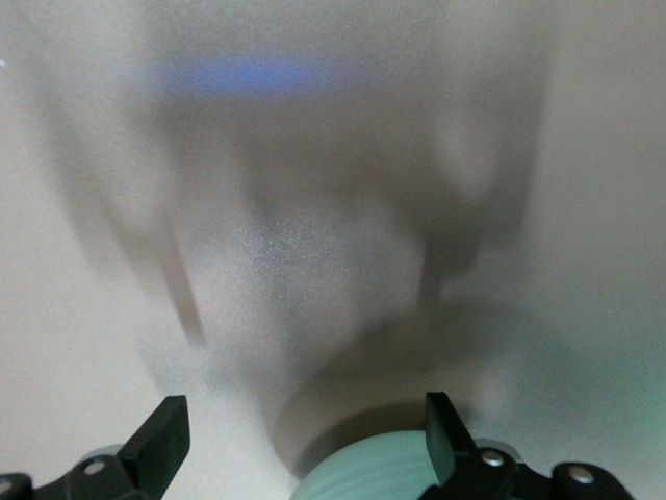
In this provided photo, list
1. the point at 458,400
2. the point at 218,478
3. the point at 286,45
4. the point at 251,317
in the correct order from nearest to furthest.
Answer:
the point at 286,45
the point at 251,317
the point at 458,400
the point at 218,478

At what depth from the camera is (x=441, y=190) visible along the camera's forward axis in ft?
0.436

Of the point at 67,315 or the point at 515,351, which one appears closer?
the point at 67,315

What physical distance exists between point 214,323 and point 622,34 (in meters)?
0.161

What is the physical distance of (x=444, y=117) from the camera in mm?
121

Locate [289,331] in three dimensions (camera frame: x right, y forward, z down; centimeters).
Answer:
(-1.8, 16.0, 3.2)

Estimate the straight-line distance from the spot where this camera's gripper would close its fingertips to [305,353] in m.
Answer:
0.018

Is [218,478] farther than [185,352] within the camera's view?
Yes

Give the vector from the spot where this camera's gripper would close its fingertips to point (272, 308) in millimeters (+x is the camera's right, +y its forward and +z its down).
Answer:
(-13, -10, -38)

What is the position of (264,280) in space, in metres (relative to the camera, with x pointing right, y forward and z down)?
(-0.026, 0.146, 0.011)

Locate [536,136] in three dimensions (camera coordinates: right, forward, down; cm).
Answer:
(6.3, 12.6, -3.6)

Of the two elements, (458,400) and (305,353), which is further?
(458,400)

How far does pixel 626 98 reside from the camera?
12.1 centimetres

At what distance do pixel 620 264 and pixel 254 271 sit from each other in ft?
0.454

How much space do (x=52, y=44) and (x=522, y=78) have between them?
129 millimetres

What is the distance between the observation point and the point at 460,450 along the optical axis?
0.371ft

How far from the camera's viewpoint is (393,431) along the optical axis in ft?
0.638

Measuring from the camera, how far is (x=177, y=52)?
10.7 centimetres

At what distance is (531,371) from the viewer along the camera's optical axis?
17.9 centimetres

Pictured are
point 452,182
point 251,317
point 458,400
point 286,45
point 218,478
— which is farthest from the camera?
point 218,478

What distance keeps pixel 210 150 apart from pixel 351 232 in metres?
0.052

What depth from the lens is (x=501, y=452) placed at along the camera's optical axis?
105mm

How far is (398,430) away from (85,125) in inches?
7.04

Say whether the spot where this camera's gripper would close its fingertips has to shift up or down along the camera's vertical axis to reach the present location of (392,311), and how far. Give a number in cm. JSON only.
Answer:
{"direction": "up", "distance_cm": 3.6}

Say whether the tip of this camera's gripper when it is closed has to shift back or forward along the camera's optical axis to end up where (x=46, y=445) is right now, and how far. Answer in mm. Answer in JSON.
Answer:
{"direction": "forward", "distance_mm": 21}

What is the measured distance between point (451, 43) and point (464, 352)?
120mm

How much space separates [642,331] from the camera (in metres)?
0.170
